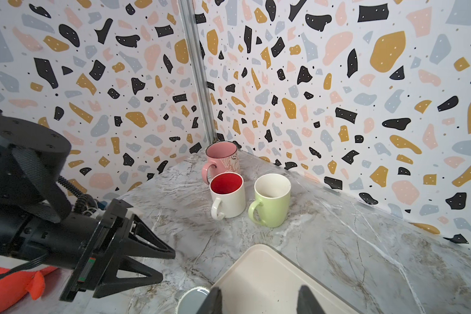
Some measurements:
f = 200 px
How far am I from the green mug near (271, 202), measured at the fingertips?
33.9 cm.
